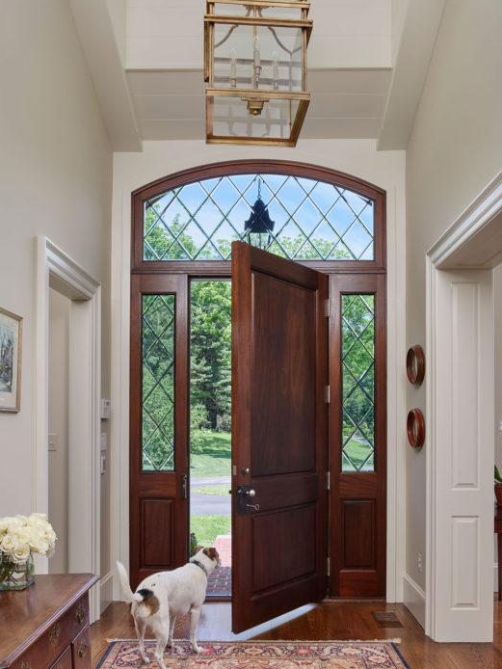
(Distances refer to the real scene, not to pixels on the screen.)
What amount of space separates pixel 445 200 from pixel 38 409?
8.27 ft

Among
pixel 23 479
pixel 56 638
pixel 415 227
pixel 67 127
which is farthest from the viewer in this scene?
pixel 415 227

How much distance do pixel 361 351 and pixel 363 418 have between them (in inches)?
19.1

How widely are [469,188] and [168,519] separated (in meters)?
3.26

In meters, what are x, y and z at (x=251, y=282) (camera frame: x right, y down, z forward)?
(0.01, -0.32, 5.34)

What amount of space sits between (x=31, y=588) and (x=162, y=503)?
3397 millimetres

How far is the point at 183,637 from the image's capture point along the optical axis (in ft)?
17.7

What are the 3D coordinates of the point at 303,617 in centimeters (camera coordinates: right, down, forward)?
(34, 184, 581)

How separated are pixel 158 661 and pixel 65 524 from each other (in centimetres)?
160

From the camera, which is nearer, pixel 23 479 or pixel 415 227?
pixel 23 479

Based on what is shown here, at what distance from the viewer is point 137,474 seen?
20.6 ft

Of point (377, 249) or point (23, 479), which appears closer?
point (23, 479)

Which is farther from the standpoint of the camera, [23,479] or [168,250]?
[168,250]

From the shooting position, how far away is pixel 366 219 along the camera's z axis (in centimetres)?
647

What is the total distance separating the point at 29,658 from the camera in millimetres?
2440

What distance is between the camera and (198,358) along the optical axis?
913cm

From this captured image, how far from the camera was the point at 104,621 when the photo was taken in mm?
5631

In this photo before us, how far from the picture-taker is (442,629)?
5171 millimetres

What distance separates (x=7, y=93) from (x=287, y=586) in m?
3.52

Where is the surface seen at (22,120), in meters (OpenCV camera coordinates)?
(-1.06, -1.00, 4.03)

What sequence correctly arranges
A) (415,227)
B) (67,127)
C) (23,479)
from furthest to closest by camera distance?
1. (415,227)
2. (67,127)
3. (23,479)

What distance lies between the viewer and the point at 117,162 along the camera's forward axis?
641 cm

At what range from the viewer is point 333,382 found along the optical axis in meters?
6.30
